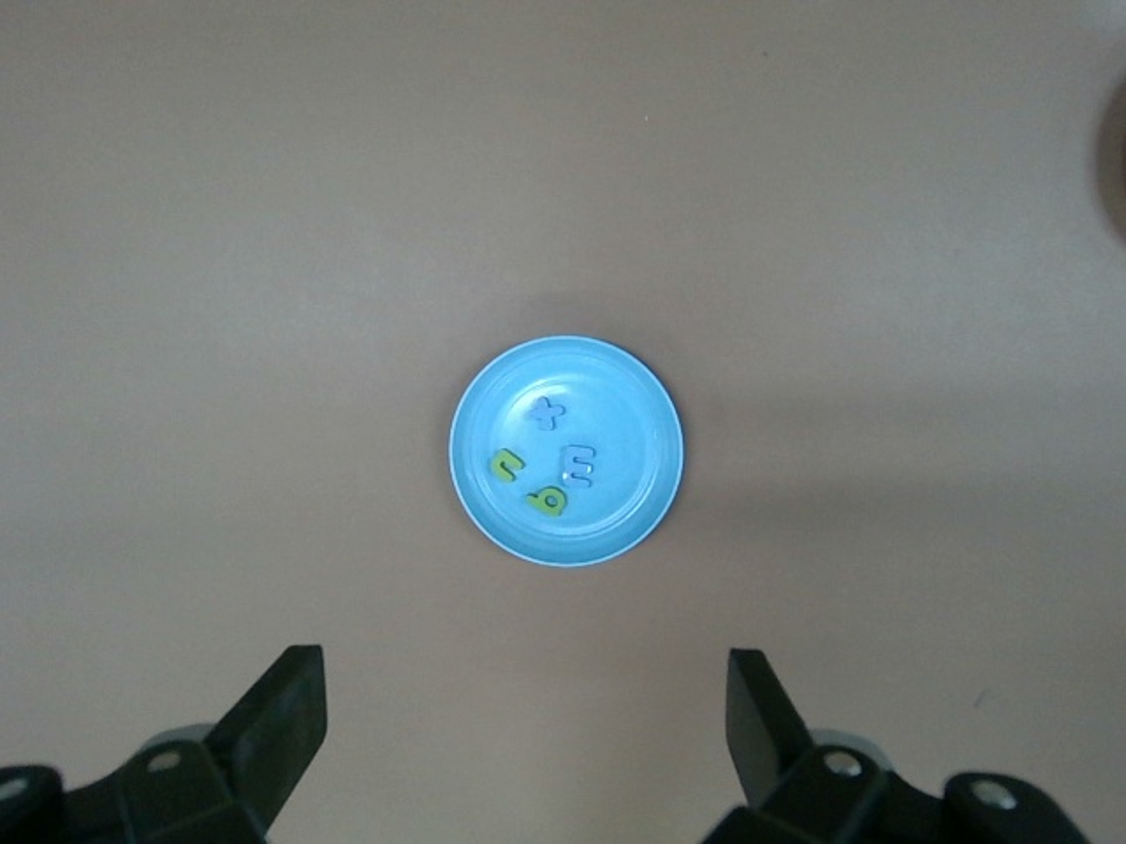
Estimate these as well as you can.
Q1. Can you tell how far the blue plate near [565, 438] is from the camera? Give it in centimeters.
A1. 60.1 cm

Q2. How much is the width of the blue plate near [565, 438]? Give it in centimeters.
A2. 19.9 cm

